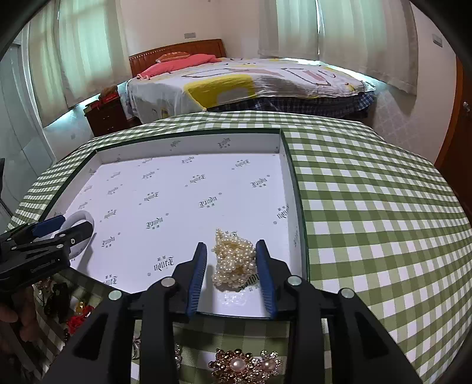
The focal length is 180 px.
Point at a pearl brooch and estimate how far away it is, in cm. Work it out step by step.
Pixel: (235, 252)
Edges: (233, 234), (234, 288)
Size in pixels = √((234 − 233)² + (288 − 234)²) = 54 px
True size ≈ 3.9 cm
Depth = focal length × true size ÷ size in pixels = 180 × 3.9 ÷ 54 = 13.0 cm
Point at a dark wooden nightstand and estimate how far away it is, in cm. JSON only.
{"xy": [105, 119], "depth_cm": 152.7}
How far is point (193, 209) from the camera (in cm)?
18.1
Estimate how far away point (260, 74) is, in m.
0.481
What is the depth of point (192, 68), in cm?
123.9
